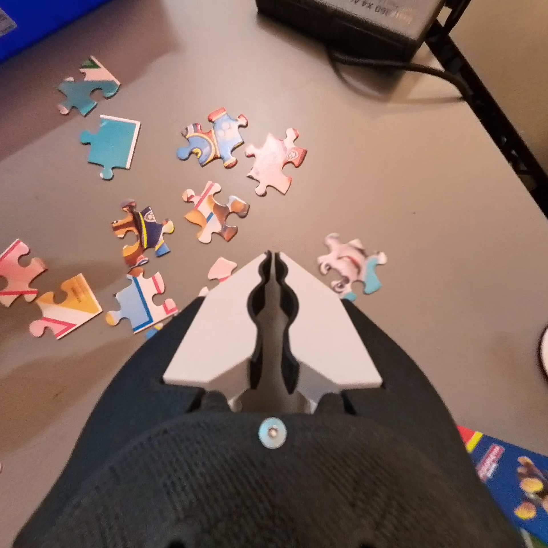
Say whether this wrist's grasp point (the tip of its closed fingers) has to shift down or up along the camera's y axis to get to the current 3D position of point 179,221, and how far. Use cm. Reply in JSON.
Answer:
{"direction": "up", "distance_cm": 2.6}

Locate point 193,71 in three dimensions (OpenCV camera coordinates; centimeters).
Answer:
(-6.4, -16.1, 18.3)

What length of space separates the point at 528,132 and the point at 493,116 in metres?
0.03

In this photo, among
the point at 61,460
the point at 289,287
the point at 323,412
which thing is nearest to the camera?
the point at 323,412

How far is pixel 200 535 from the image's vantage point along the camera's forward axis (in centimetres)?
3.7

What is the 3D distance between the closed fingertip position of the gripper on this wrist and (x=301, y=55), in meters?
0.16

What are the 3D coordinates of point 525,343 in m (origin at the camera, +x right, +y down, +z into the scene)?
(0.176, 0.049, 0.161)

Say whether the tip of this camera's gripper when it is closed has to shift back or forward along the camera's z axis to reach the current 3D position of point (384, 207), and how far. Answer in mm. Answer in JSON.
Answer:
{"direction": "forward", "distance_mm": 19}

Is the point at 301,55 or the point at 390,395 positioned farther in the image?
the point at 301,55

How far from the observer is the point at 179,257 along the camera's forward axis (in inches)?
6.78

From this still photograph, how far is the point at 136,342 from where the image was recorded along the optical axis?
0.17 meters

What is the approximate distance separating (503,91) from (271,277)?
228 millimetres

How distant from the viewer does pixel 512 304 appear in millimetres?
163

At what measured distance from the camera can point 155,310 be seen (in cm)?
16.8

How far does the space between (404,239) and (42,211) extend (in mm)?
275

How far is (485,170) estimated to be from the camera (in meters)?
0.17

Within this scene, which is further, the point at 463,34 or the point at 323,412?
the point at 463,34

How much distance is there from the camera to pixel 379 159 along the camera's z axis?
17.4 cm

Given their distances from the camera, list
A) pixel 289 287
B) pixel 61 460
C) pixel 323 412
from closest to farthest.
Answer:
pixel 323 412
pixel 289 287
pixel 61 460

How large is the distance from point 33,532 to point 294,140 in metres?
0.21

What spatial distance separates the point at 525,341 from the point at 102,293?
305 mm

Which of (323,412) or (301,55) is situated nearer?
(323,412)

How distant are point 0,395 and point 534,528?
0.31 metres

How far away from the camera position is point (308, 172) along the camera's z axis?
175 millimetres

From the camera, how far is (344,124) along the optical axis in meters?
0.18

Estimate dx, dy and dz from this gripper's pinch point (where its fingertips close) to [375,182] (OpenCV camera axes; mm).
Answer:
(77, -54, 20)

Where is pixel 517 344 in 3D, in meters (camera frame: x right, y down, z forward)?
(0.170, 0.049, 0.161)
